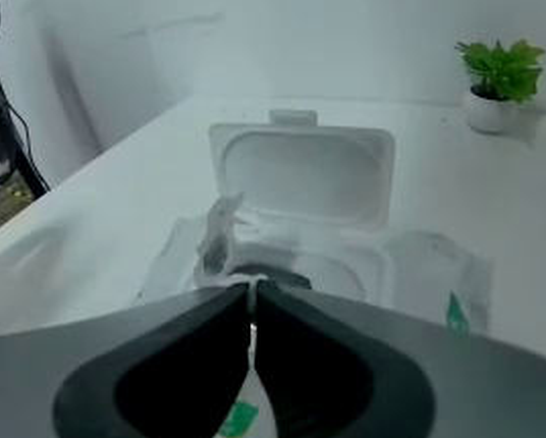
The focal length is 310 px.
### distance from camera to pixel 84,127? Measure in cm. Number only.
78.8

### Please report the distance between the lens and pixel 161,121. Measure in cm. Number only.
45.2

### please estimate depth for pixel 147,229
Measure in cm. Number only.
27.6

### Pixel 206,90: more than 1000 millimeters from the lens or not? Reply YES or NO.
NO

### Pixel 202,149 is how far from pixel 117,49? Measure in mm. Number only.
386

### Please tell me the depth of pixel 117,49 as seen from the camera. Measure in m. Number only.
0.529

